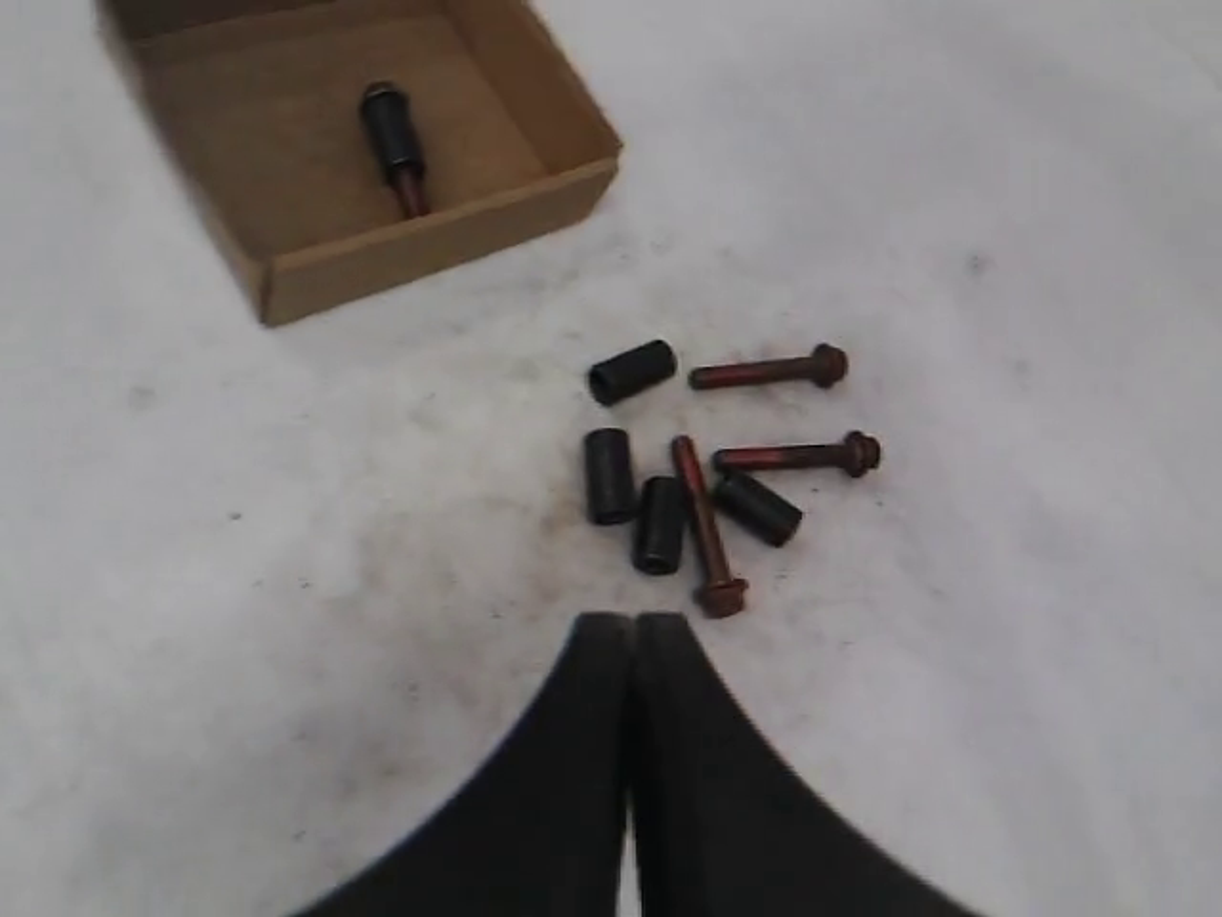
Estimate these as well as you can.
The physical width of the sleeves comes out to 1.8 centimeters.
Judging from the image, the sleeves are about 3.6 centimeters long.
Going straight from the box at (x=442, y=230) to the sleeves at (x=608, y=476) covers 11.1 centimeters.
